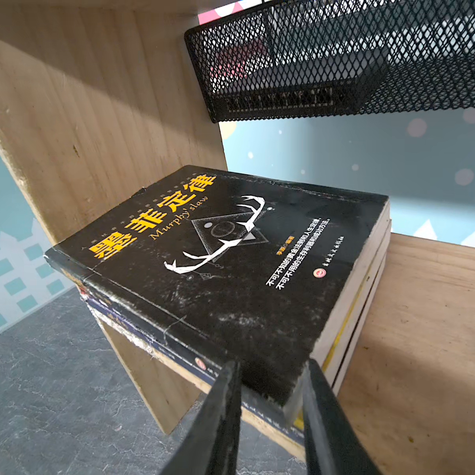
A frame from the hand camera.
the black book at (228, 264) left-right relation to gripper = left
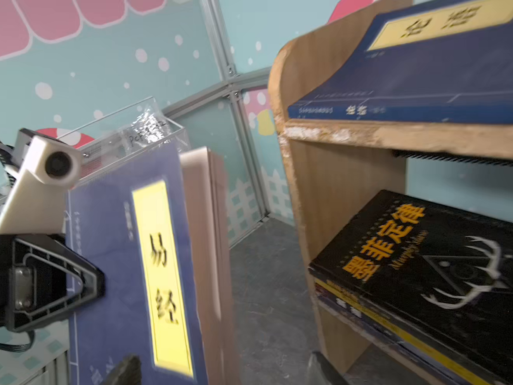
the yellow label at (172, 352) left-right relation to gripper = left
